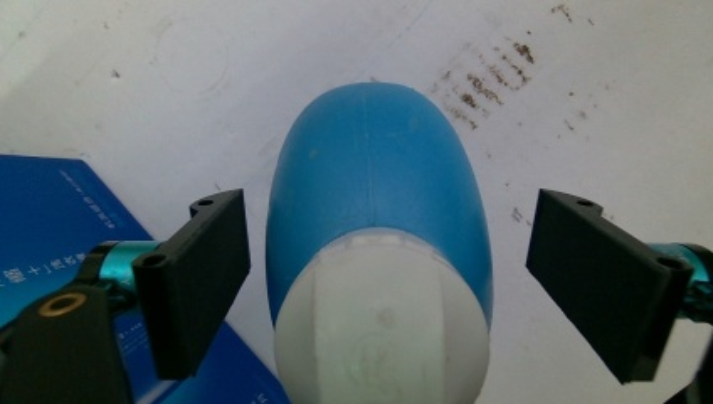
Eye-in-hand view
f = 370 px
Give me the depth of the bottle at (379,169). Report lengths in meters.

I'd estimate 0.082 m.

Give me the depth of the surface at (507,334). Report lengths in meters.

I'd estimate 0.246 m.

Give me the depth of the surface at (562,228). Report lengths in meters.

I'd estimate 0.093 m.

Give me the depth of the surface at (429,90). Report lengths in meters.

I'd estimate 0.234 m.

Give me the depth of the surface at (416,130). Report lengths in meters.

I'd estimate 0.089 m.

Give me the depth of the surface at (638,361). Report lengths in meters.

I'd estimate 0.070 m.

